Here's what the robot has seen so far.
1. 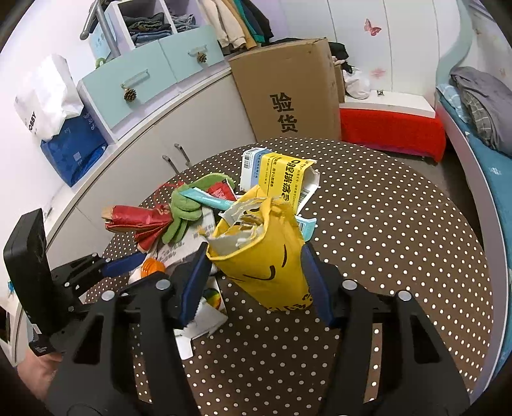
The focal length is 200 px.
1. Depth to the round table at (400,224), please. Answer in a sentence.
The photo places the round table at (400,224) at a depth of 6.5 inches.
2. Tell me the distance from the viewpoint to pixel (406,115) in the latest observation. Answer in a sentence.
In camera coordinates, pixel (406,115) in the latest observation has a depth of 33.9 inches.
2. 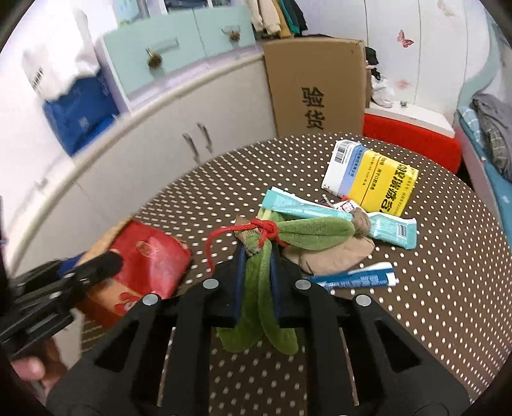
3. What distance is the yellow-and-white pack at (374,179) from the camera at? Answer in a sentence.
The yellow-and-white pack at (374,179) is at a depth of 6.6 inches.
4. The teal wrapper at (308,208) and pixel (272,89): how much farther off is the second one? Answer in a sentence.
Measured from the camera, pixel (272,89) sits behind the teal wrapper at (308,208) by 27.9 inches.
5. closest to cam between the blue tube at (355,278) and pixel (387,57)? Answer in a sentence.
Between the blue tube at (355,278) and pixel (387,57), the one closer to the camera is the blue tube at (355,278).
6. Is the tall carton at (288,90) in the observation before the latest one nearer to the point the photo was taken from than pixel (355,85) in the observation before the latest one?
Yep
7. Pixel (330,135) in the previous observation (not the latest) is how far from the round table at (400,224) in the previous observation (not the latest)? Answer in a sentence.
Taking depth into account, the round table at (400,224) in the previous observation (not the latest) and pixel (330,135) in the previous observation (not the latest) are 33.0 inches apart.
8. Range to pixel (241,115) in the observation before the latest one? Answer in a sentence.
Relative to the camera, pixel (241,115) in the observation before the latest one sits at a depth of 38.6 inches.
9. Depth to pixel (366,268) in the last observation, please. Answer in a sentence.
From the lens, pixel (366,268) in the last observation is about 5.4 inches away.
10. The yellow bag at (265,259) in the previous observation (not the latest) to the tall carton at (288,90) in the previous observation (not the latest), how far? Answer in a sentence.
In the real scene, the yellow bag at (265,259) in the previous observation (not the latest) and the tall carton at (288,90) in the previous observation (not the latest) are separated by 34.4 inches, point to point.
